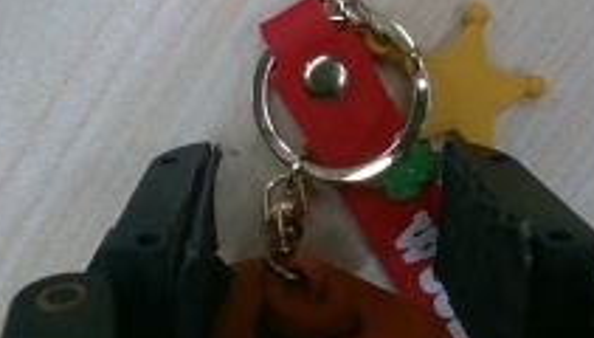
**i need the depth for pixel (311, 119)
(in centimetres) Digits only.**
10.0

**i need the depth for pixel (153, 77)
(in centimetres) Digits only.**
10.3

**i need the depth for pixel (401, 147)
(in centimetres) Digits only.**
10.1

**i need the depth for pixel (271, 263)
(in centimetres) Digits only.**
8.9

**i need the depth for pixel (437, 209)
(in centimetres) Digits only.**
9.5

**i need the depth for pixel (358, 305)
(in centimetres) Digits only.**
8.5

